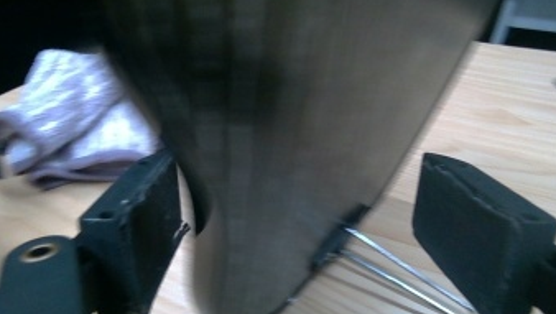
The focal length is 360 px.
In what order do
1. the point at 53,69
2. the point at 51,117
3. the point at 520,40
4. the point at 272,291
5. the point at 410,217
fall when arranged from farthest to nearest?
the point at 520,40 → the point at 53,69 → the point at 51,117 → the point at 410,217 → the point at 272,291

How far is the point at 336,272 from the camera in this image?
20.0cm

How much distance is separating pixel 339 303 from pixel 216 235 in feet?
0.378

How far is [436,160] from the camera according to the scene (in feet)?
0.311

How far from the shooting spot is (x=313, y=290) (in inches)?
7.53

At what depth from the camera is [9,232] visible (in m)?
0.233

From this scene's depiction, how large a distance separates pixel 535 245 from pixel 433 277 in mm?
139

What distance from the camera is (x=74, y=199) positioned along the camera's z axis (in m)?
0.256

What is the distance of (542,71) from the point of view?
37.5 cm

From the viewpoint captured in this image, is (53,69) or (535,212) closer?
(535,212)

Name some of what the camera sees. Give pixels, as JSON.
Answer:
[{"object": "tray", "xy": [290, 130]}]

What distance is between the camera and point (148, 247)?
3.07 inches

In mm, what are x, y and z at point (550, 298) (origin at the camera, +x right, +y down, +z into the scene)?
(51, 26, 67)

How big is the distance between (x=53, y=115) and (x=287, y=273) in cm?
21.3

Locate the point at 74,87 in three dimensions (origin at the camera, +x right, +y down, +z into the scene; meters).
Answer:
(-0.163, -0.055, 0.281)

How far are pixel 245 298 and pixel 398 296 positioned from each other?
9.8cm

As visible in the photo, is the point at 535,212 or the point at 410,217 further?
the point at 410,217

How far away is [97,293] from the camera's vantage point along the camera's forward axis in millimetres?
69
